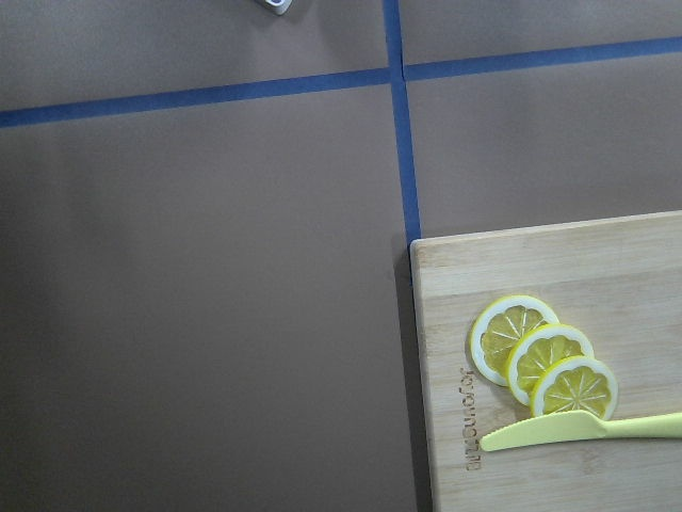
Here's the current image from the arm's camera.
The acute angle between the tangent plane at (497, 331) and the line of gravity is 87 deg.
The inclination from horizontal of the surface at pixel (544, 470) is 2 deg.
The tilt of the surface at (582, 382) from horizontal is 9 deg.
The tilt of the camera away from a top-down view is 5 deg.
